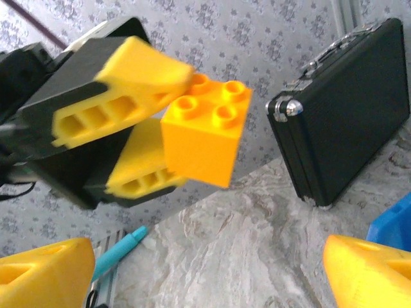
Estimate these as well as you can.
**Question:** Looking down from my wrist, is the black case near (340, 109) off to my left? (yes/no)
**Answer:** no

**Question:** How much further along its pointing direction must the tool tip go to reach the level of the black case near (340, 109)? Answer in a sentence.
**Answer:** Moving straight along its axis, the tool tip reaches the level of the black case near (340, 109) after 30.0 centimeters.

